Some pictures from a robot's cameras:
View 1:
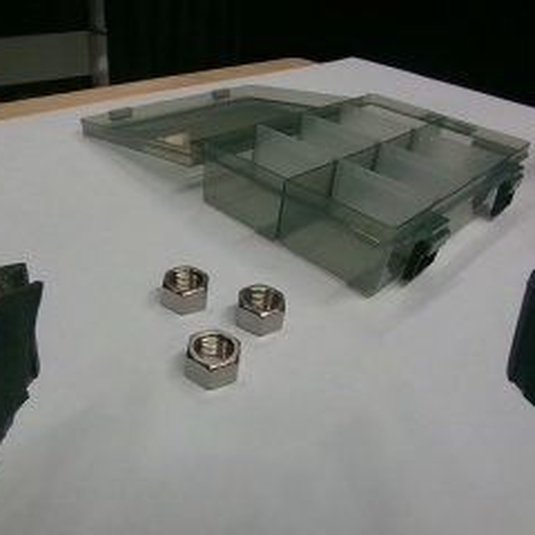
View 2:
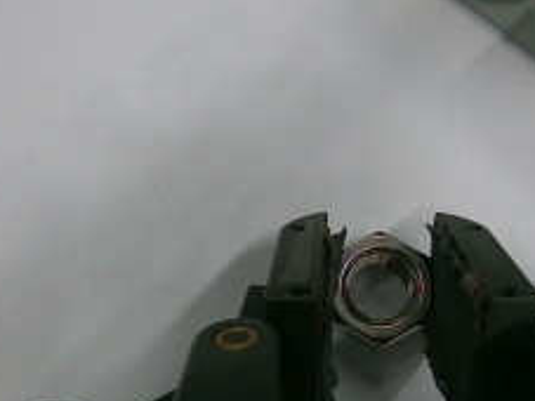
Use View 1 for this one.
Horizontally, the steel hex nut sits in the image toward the left.
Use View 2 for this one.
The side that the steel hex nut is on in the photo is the right.
